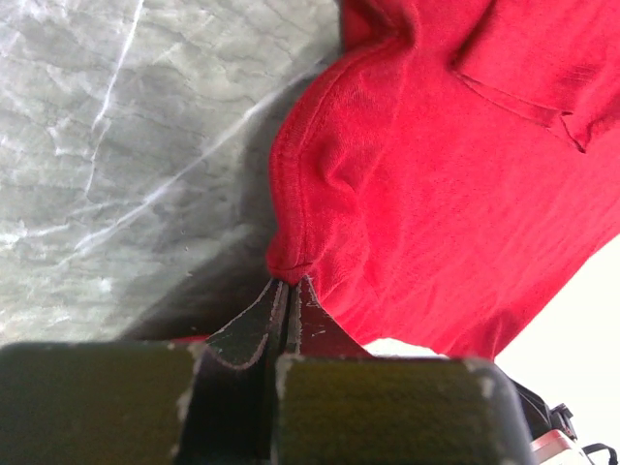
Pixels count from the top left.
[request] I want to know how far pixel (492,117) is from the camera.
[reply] 0.20 metres.
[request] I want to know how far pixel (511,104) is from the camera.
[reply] 0.20 metres.
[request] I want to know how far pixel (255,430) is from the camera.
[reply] 0.06 metres.
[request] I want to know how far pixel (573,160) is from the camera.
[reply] 0.29 metres.
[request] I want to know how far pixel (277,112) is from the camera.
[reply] 0.14 metres.
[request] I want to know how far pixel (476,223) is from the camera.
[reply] 0.28 metres.
